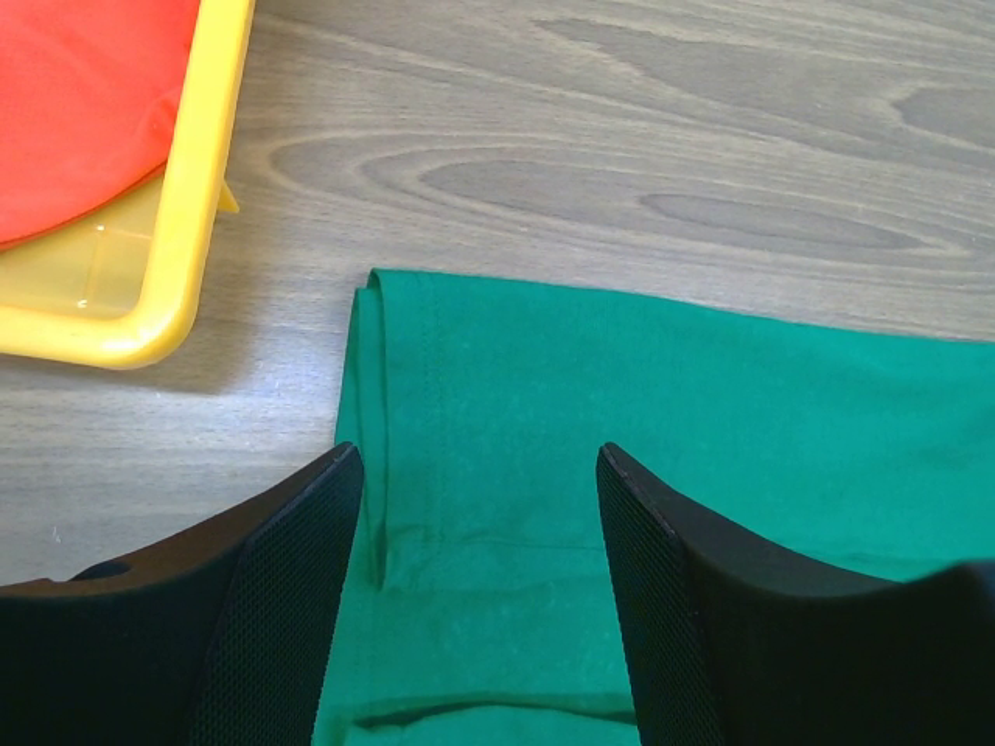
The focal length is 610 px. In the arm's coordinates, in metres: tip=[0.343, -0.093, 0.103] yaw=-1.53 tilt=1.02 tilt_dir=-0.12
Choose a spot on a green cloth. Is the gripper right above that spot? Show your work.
Green cloth: pixel (844, 443)
Where the gripper would land: (430, 457)
Gap right in the image ~ 0.186 m
Gap up in the image ~ 0.006 m
Image right, in the arm's axes = (cos(yaw), sin(yaw)) = (cos(-1.53), sin(-1.53)) = (0.041, -0.999)
Image up, in the arm's axes = (-sin(yaw), cos(yaw)) = (0.999, 0.041)
Move = gap right * image right + gap up * image up = 0.186 * (0.041, -0.999) + 0.006 * (0.999, 0.041) = (0.014, -0.186) m
New position = tip + move = (0.343, -0.093) + (0.014, -0.186) = (0.357, -0.279) m
Length of the move = sqrt(0.014**2 + (-0.186)**2) = 0.187 m
Lined up (within 0.02 m)? 0.187 >= 0.02, so no
